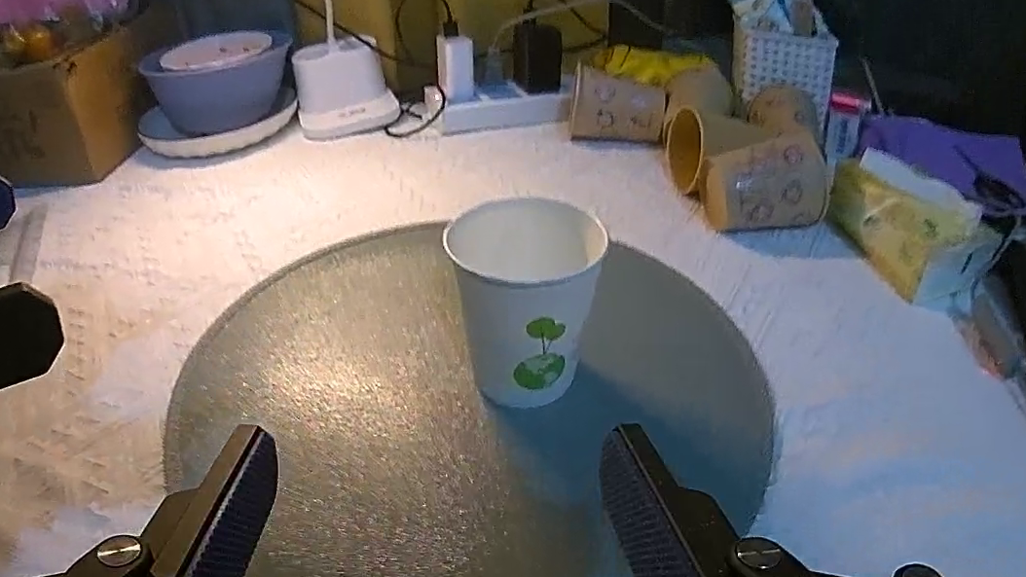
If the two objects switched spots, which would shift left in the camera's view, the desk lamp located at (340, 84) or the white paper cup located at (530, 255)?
the white paper cup

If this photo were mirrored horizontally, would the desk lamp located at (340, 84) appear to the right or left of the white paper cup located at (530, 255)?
right

